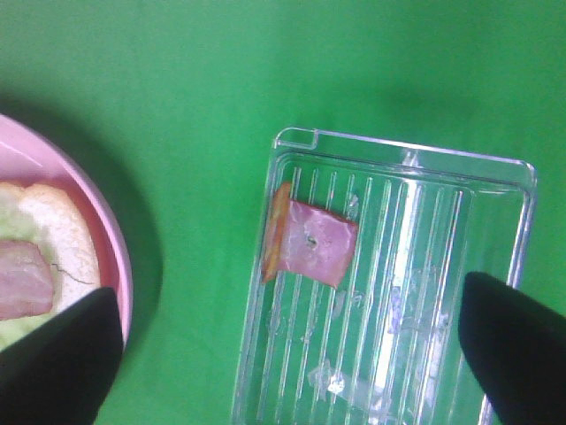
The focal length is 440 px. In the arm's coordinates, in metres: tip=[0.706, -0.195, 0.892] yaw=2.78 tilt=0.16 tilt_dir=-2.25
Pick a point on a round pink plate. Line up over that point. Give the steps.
Round pink plate: at (30, 159)
Spot straight below the gripper: (264, 198)
Gap right in the picture ≈ -0.128 m
Gap up in the picture ≈ 0.022 m
Picture right, in the arm's axes = (cos(yaw), sin(yaw)) = (cos(2.78), sin(2.78)) = (-0.935, 0.354)
Picture up, in the arm's axes = (-sin(yaw), cos(yaw)) = (-0.354, -0.935)
Move = gap right × picture right + gap up × picture up = -0.128 × (-0.935, 0.354) + 0.022 × (-0.354, -0.935) = (0.112, -0.066) m
Goal = tip + move = (0.706, -0.195) + (0.112, -0.066) = (0.818, -0.261) m
Length of the move = √(0.112² + (-0.066)²) = 0.130 m
Already lined up (within 0.02 m)? 0.130 ≥ 0.02, so no
